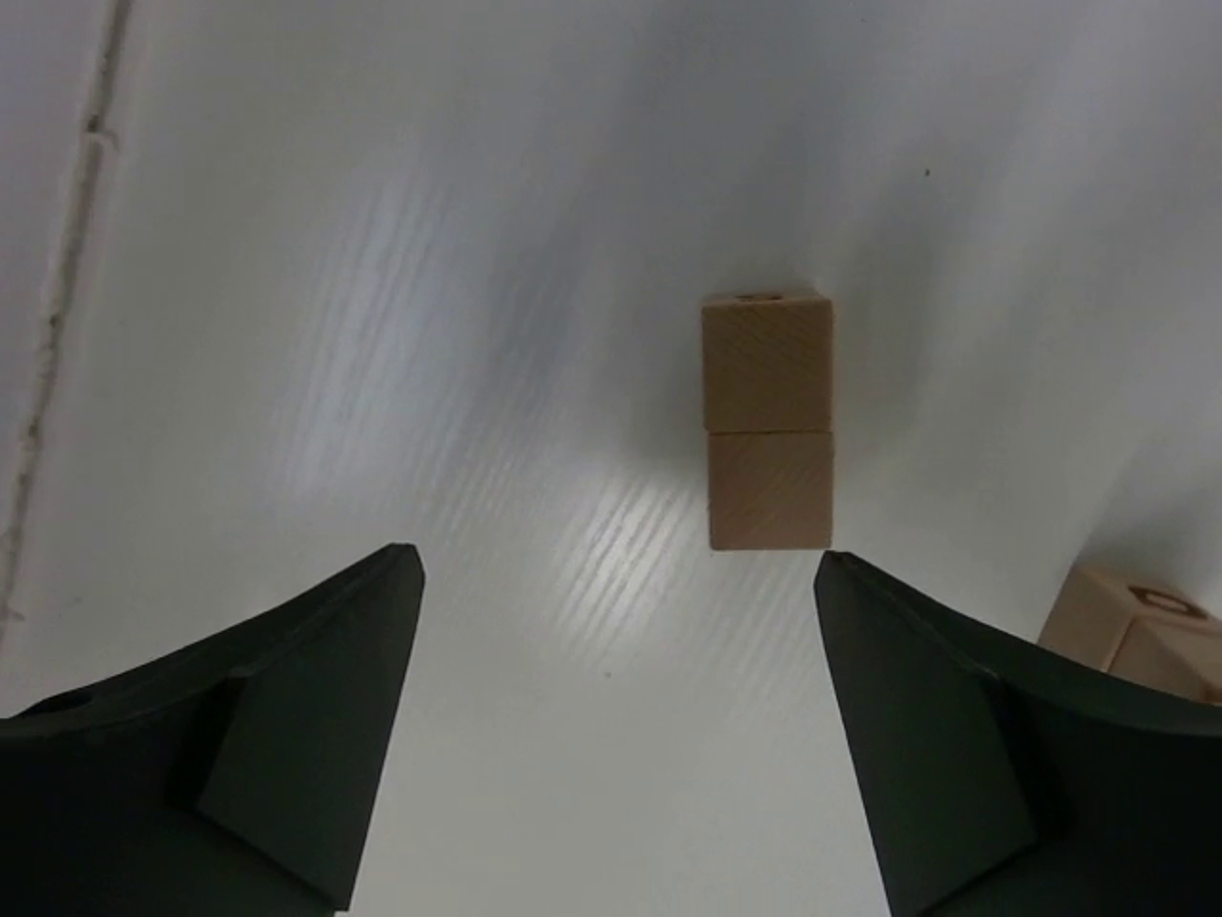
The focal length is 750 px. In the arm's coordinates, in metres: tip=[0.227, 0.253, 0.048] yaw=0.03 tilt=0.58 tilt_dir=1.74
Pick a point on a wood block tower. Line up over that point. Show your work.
Wood block tower: pixel (768, 419)
Where the gripper would land: (635, 478)
Error right in the picture ≈ 0.034 m
Error up in the picture ≈ 0.024 m
Picture right, in the arm's axes = (cos(yaw), sin(yaw)) = (cos(0.03), sin(0.03)) = (1.000, 0.030)
Picture up, in the arm's axes = (-sin(yaw), cos(yaw)) = (-0.030, 1.000)
Move = error right × picture right + error up × picture up = 0.034 × (1.000, 0.030) + 0.024 × (-0.030, 1.000) = (0.033, 0.025) m
New position = tip + move = (0.227, 0.253) + (0.033, 0.025) = (0.260, 0.278) m
Distance to move = √(0.033² + 0.025²) = 0.041 m
Lined up before the move (within 0.02 m)? 0.041 ≥ 0.02, so no
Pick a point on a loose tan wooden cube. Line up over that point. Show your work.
Loose tan wooden cube: pixel (1137, 633)
Where the gripper would land: (635, 478)
Error right in the picture ≈ 0.122 m
Error up in the picture ≈ -0.026 m
Picture right, in the arm's axes = (cos(yaw), sin(yaw)) = (cos(0.03), sin(0.03)) = (1.000, 0.030)
Picture up, in the arm's axes = (-sin(yaw), cos(yaw)) = (-0.030, 1.000)
Move = error right × picture right + error up × picture up = 0.122 × (1.000, 0.030) + (-0.026) × (-0.030, 1.000) = (0.123, -0.022) m
New position = tip + move = (0.227, 0.253) + (0.123, -0.022) = (0.350, 0.231) m
Distance to move = √(0.123² + (-0.022)²) = 0.125 m
Lined up before the move (within 0.02 m)? 0.125 ≥ 0.02, so no
